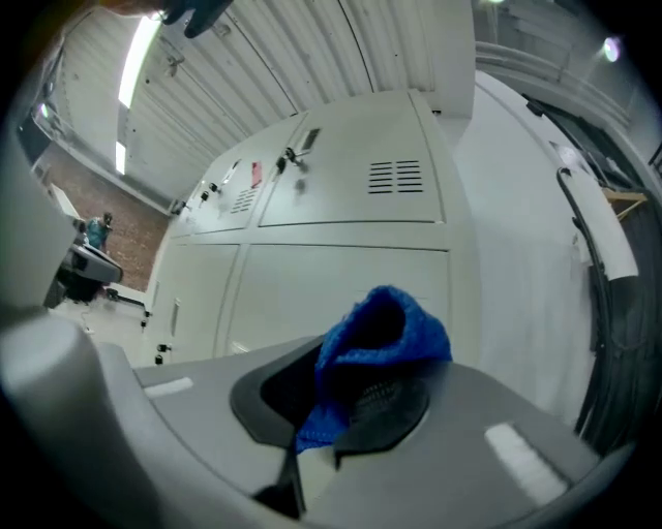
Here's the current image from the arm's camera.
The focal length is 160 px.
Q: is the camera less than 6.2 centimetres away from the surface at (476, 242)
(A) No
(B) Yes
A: (A)
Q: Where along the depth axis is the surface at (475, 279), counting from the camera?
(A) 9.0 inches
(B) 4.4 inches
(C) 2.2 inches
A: (B)
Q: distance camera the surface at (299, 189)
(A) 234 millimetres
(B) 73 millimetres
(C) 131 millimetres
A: (A)
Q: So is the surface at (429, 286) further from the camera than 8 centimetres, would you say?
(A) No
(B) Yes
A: (B)
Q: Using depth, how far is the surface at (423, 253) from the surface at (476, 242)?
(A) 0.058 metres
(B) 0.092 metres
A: (A)
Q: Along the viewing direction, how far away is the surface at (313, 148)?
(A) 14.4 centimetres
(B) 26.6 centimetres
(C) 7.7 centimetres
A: (B)
